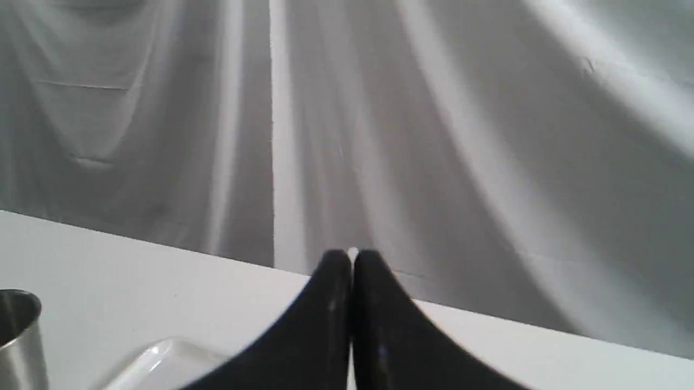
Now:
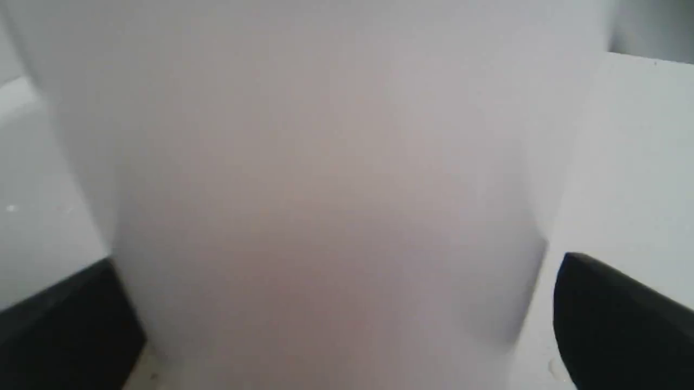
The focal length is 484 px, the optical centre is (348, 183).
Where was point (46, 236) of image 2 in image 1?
out of view
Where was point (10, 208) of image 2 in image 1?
out of view
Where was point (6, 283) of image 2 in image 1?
out of view
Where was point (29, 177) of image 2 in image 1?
out of view
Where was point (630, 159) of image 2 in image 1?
out of view
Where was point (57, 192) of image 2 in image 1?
out of view
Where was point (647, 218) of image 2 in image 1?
out of view
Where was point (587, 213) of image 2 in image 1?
out of view
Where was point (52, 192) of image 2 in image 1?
out of view
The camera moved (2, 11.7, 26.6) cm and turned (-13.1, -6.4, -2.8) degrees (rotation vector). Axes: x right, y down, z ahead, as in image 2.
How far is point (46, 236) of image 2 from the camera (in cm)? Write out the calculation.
In image 1: out of view, so can't triangulate
Estimated depth ≈ 18.7 cm
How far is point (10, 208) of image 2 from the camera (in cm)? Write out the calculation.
In image 1: out of view, so can't triangulate
Estimated depth ≈ 19.9 cm
